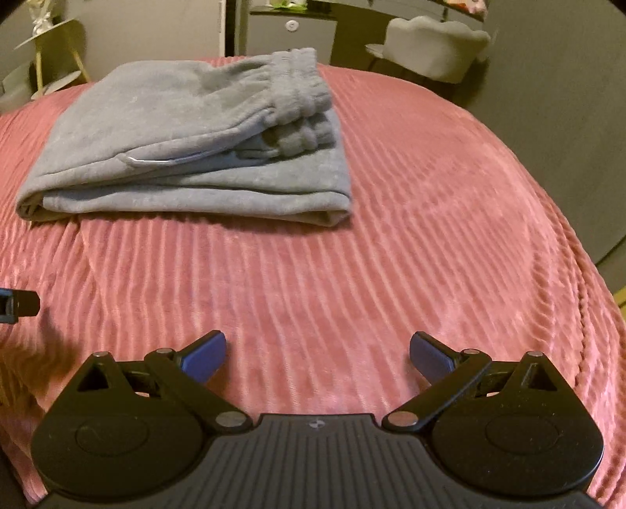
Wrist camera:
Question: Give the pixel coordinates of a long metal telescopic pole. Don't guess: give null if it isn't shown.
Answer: null

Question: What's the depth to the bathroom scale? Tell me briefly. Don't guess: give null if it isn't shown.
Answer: null

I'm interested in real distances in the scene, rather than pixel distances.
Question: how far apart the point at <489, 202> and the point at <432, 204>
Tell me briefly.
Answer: Around 90 mm.

